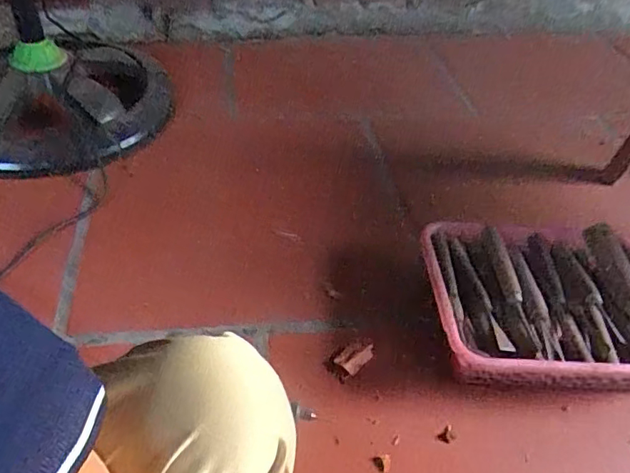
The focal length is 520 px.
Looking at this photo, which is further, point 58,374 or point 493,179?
point 493,179

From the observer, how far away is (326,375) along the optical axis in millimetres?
629

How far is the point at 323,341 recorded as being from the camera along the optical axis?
2.164ft

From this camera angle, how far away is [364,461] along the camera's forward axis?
1.852 ft

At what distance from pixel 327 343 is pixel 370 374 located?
6.6cm

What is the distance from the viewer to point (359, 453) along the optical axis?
1.865 feet

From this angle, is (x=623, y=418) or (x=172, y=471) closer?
(x=172, y=471)

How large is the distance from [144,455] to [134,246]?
829mm

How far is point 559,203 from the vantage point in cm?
109.3

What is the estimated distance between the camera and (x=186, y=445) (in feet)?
0.741

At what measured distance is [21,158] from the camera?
0.851 meters

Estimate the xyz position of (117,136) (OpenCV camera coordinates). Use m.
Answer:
(-0.359, -0.180, 0.918)

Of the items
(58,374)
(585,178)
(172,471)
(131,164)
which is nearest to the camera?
(58,374)

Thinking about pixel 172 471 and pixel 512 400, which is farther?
pixel 512 400

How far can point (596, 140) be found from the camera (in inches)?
48.71

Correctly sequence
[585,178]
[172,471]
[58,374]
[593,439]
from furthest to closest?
[585,178], [593,439], [172,471], [58,374]

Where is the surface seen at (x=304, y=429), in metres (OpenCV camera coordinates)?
(-0.013, 0.213, 0.564)

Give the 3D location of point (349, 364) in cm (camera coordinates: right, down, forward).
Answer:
(4.2, 15.7, 63.4)

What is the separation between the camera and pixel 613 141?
1.159m

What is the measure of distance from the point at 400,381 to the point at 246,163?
490 mm

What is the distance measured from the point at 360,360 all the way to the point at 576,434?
0.855ft

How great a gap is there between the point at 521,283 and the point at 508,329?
0.059 m

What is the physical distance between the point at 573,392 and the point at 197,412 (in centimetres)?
57.3
